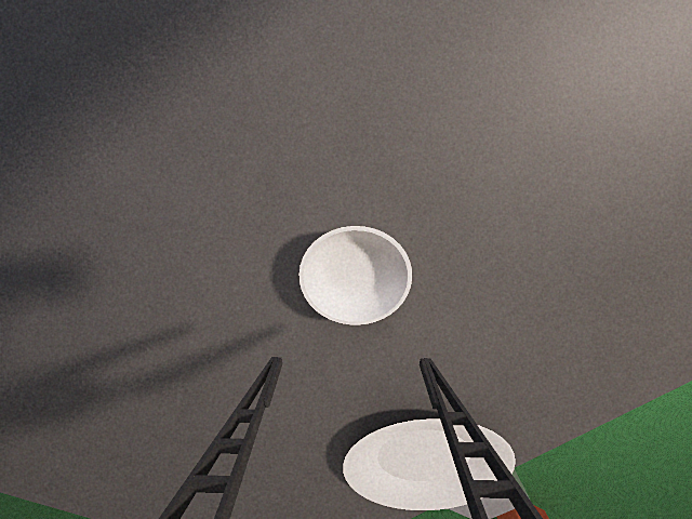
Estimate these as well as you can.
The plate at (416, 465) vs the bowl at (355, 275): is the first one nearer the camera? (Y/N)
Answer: N.
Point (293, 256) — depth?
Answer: 7.4 in.
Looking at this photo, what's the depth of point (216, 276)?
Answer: 7.8 in.
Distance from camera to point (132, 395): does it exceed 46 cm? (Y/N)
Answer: N.
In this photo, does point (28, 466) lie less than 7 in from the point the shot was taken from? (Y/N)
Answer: N.
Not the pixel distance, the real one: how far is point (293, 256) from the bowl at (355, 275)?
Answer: 2.0 in.
